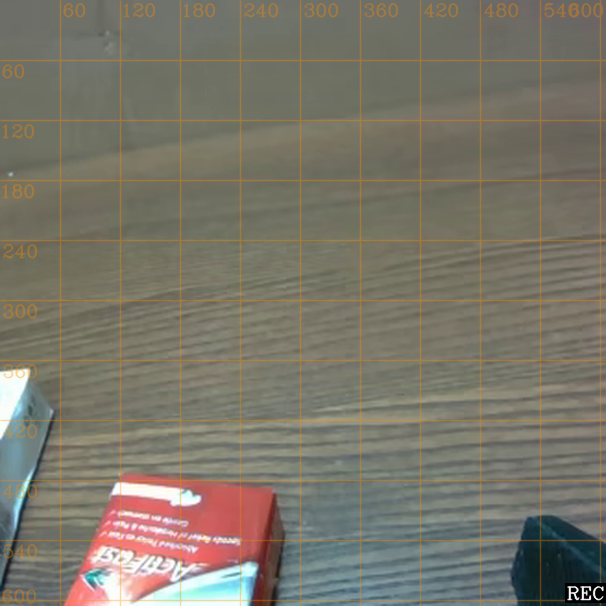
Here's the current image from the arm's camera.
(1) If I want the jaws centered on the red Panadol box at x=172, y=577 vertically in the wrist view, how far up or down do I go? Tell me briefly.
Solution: Approximately 9.7 centimeters down.
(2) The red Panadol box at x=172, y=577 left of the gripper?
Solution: Yes.
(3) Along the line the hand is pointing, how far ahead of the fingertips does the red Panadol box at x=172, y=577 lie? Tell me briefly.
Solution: Around 8.5 centimeters forward.
